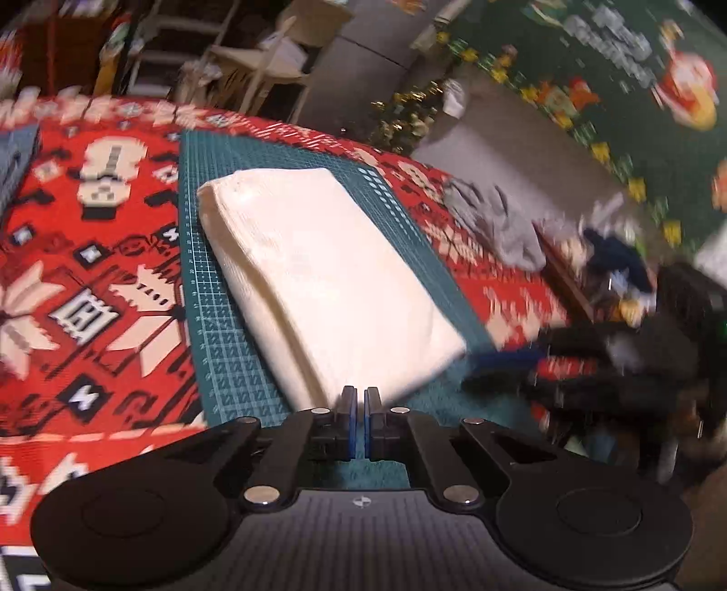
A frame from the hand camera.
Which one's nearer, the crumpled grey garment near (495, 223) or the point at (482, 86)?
That would be the crumpled grey garment near (495, 223).
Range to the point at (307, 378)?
Roughly 180 millimetres.
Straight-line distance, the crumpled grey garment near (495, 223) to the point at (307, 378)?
About 442 millimetres, straight-line.
